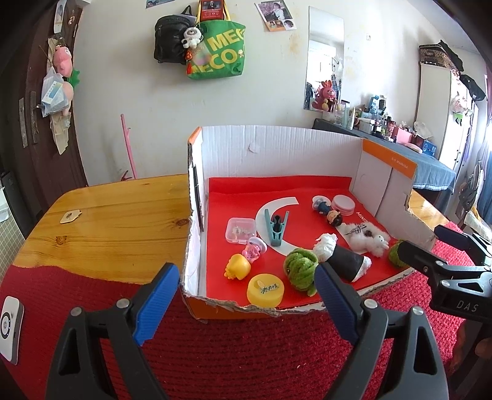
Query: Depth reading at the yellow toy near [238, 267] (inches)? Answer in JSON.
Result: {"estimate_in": 6.2}
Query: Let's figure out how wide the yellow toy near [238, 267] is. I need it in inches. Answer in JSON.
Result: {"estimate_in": 0.8}
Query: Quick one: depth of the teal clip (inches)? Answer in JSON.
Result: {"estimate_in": 8.7}
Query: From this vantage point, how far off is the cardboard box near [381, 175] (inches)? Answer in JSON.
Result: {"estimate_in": 9.3}
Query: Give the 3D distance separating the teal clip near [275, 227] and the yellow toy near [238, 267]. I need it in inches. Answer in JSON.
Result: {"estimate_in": 3.2}
